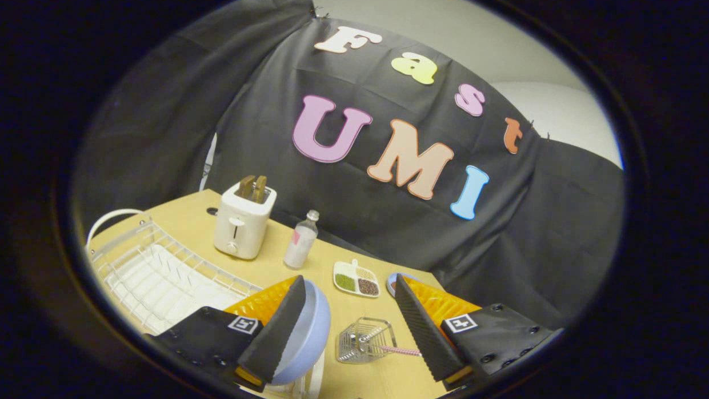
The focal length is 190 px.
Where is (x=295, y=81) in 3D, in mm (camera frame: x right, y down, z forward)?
(-266, -614, 651)

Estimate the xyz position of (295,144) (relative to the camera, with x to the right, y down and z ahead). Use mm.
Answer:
(-246, -265, 722)

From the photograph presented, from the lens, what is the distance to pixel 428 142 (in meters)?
0.74

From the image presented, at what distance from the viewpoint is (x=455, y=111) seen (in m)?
0.71

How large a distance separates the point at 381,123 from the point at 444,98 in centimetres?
37.6

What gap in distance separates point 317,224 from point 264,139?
484 mm

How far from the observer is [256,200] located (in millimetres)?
420

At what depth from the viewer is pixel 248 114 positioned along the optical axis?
2.121 feet

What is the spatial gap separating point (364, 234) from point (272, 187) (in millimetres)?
462

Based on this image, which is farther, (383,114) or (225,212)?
(383,114)

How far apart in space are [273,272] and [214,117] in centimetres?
76.6

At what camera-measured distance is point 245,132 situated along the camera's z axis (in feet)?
2.19

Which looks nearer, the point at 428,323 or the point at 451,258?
the point at 428,323

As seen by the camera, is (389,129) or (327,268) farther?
(389,129)

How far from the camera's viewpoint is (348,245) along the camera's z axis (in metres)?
0.81

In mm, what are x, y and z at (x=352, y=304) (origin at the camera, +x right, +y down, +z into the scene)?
(-5, 308, 411)

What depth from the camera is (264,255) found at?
45.1cm

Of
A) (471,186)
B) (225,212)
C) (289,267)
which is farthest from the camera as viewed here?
(471,186)

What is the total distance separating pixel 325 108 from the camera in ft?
2.28

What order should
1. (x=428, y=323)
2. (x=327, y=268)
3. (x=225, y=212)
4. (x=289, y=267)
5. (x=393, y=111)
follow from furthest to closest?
(x=393, y=111) → (x=327, y=268) → (x=289, y=267) → (x=225, y=212) → (x=428, y=323)

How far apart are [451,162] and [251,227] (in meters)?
0.82

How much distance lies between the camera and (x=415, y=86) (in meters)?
0.69

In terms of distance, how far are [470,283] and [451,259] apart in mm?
267
